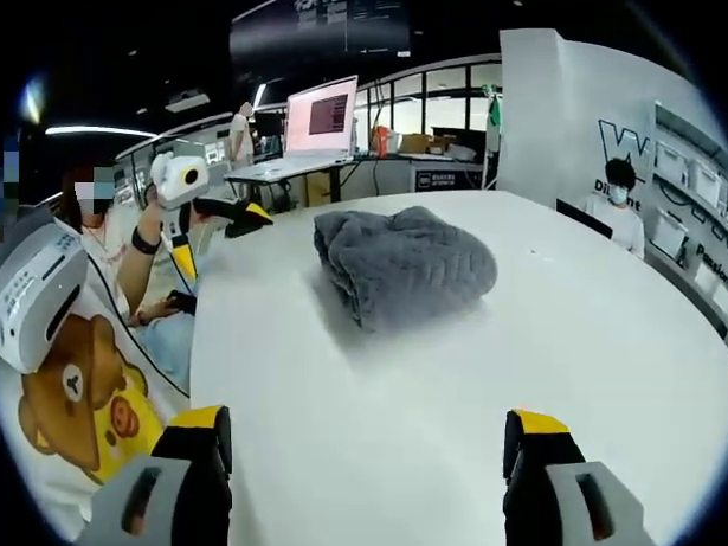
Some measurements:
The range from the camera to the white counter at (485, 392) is 18 centimetres.
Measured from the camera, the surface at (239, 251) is 45 centimetres away.
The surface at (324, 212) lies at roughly 64 centimetres from the camera.
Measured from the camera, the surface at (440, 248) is 26 centimetres away.
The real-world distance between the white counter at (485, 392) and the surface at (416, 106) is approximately 494 centimetres.
